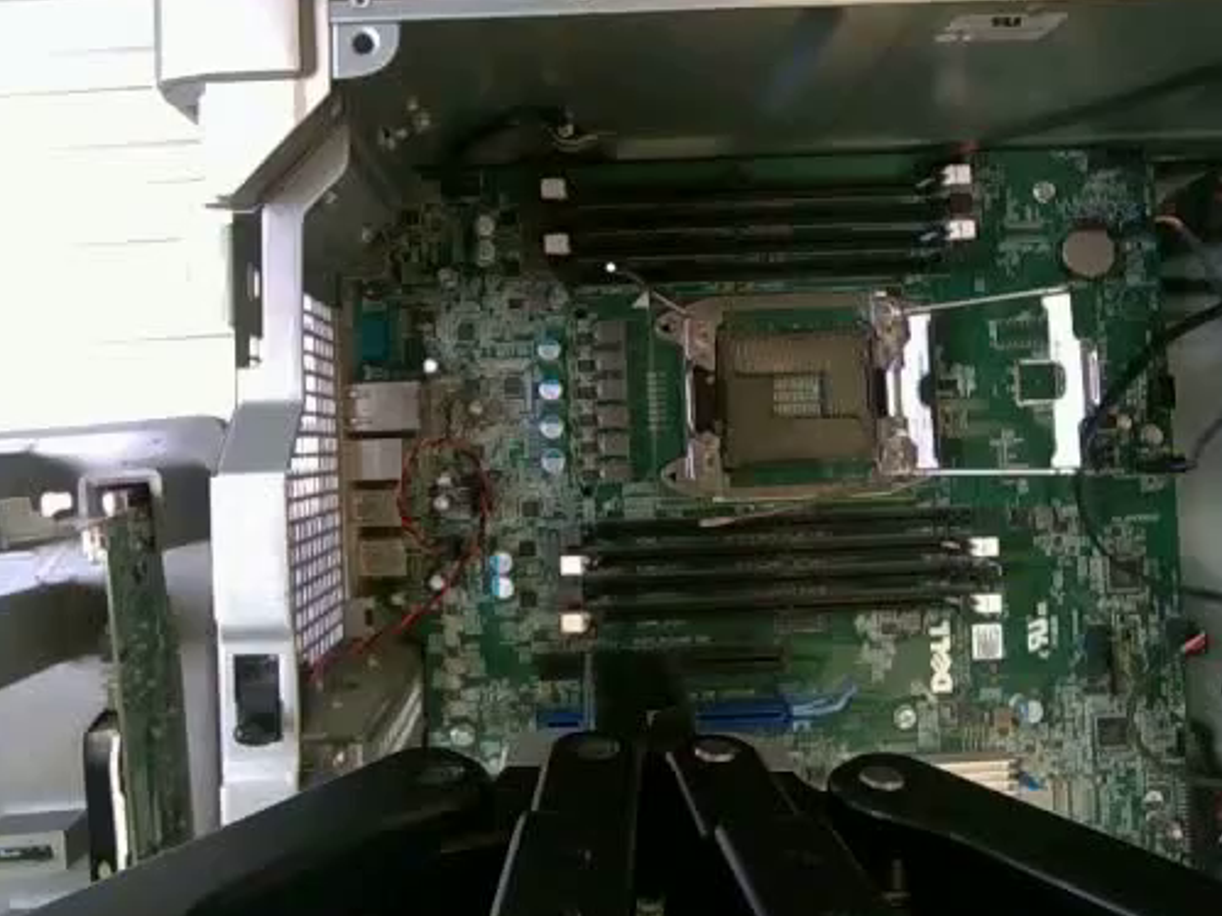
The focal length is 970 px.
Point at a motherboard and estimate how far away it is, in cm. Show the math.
Location: (735, 417)
Opposite edges: (752, 163), (769, 751)
Span in pixels = √((769 − 752)² + (751 − 163)²) = 588 px
Physical span ≈ 22.4 cm
Distance = focal length × physical span ÷ span in pixels = 970 × 22.4 ÷ 588 = 37.0 cm
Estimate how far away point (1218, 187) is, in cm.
33.8
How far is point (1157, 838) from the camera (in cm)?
36.0
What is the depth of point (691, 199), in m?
0.369
